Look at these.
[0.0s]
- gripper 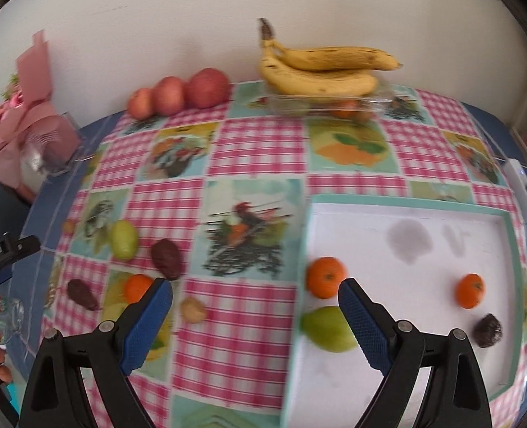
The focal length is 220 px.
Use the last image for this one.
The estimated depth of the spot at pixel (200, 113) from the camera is 352 millimetres.
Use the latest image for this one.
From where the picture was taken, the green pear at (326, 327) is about 145 millimetres away.
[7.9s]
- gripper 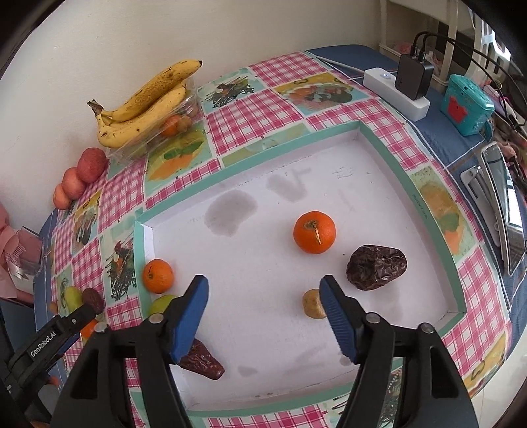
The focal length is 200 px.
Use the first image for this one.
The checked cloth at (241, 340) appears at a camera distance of 177 millimetres.
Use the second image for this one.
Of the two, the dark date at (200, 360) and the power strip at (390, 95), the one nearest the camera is the dark date.
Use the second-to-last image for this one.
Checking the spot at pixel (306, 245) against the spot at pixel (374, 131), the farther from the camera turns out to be the spot at pixel (374, 131).
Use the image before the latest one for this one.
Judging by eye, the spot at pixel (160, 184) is 277 millimetres from the camera.
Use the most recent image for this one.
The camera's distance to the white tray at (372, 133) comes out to 175 millimetres.
